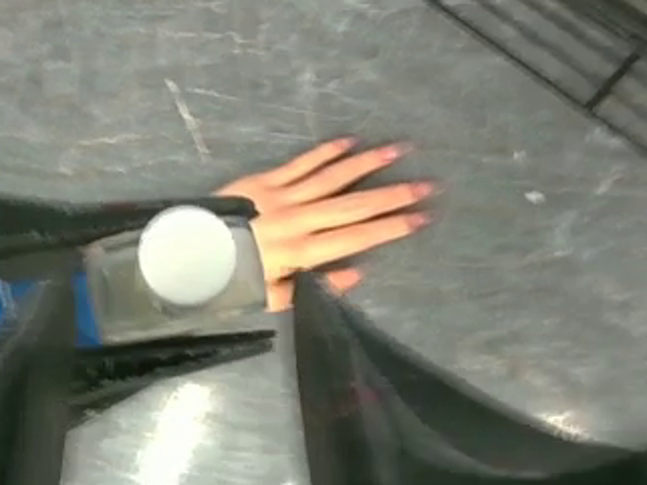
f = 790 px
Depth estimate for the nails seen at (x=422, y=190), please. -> Roughly 20.0 inches
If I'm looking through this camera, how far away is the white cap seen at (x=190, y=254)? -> Roughly 4.9 inches
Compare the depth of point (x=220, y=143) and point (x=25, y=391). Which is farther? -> Point (x=220, y=143)
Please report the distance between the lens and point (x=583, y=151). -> Roughly 19.8 inches
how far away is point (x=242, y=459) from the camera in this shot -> Roughly 20.7 inches
